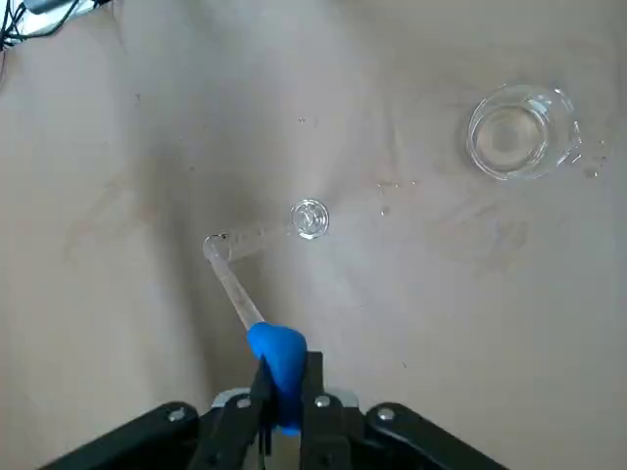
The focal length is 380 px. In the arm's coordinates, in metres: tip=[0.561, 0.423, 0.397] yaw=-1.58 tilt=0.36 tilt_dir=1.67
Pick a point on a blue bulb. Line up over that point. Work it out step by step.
Blue bulb: pixel (276, 351)
Spot straight below the gripper: (409, 234)
Error right in the picture ≈ 0.001 m
Error up in the picture ≈ 0.017 m, ignoring height (the point only appears below the landing spot because of the viewpoint)
Picture right, in the arm's axes = (cos(yaw), sin(yaw)) = (cos(-1.58), sin(-1.58)) = (-0.009, -1.000)
Picture up, in the arm's axes = (-sin(yaw), cos(yaw)) = (1.000, -0.009)
Move = error right × picture right + error up × picture up = 0.001 × (-0.009, -1.000) + 0.017 × (1.000, -0.009) = (0.017, -0.001) m
Goal = tip + move = (0.561, 0.423) + (0.017, -0.001) = (0.578, 0.422) m
Length of the move = √(0.017² + (-0.001)²) = 0.017 m
Lined up before moving (within 0.02 m)? 0.017 < 0.02, so yes
